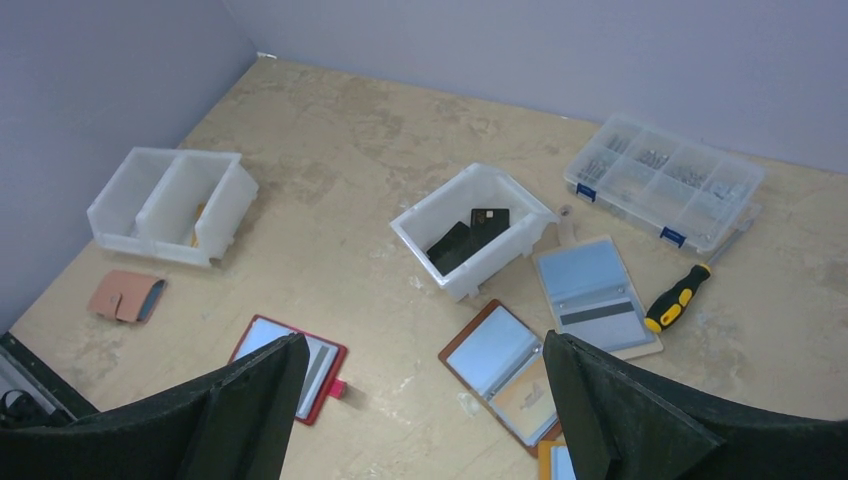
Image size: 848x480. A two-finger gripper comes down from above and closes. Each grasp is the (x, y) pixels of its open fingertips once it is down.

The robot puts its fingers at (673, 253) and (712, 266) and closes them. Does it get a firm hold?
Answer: No

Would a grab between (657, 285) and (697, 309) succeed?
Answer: Yes

